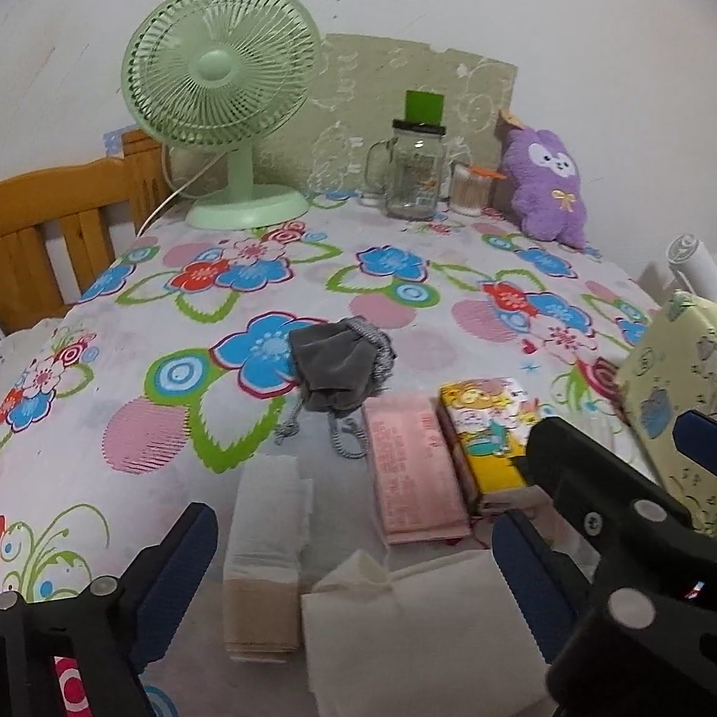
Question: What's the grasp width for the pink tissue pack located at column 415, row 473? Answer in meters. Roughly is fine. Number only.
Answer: 0.04

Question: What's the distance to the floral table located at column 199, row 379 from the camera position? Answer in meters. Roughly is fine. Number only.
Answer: 0.23

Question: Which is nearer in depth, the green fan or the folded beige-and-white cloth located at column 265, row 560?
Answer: folded beige-and-white cloth

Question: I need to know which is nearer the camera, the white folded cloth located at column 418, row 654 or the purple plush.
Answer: white folded cloth

